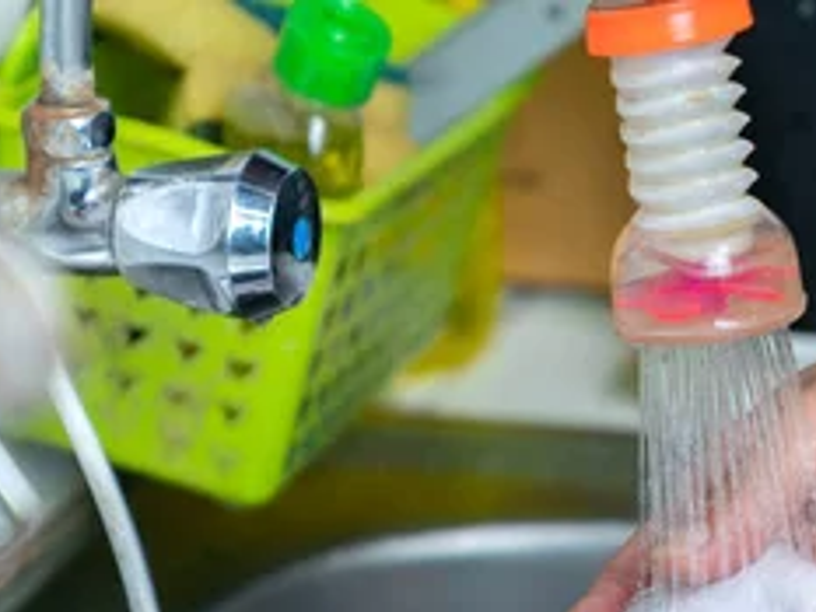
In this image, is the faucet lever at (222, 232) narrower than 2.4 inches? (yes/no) Yes.
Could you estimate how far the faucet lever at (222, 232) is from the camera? Maybe 46.4 inches.
